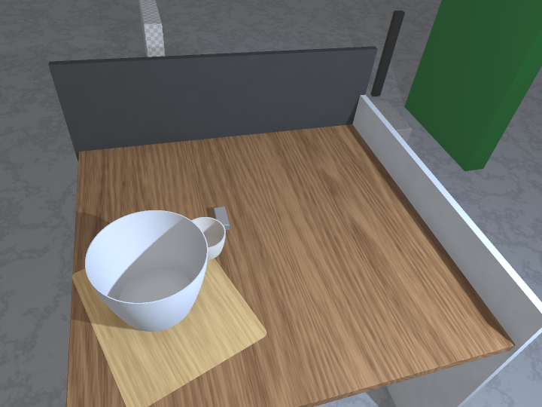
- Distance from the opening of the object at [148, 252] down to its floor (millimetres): 157 millimeters
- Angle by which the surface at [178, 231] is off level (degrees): 80 degrees
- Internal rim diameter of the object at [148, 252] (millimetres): 227 millimeters
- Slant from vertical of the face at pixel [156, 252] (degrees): 15 degrees
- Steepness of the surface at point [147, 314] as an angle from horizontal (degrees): 80 degrees
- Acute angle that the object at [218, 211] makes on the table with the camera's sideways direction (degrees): 75 degrees
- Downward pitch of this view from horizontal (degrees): 44 degrees
